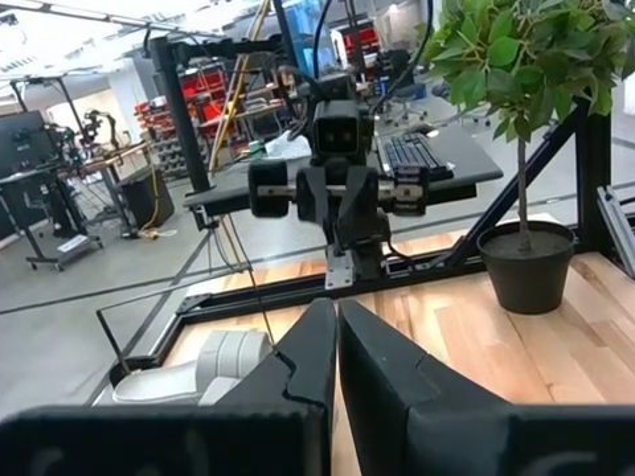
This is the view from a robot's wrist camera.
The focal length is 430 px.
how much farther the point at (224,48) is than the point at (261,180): 685 millimetres
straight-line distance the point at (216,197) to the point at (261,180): 680 millimetres
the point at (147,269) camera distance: 3504 millimetres
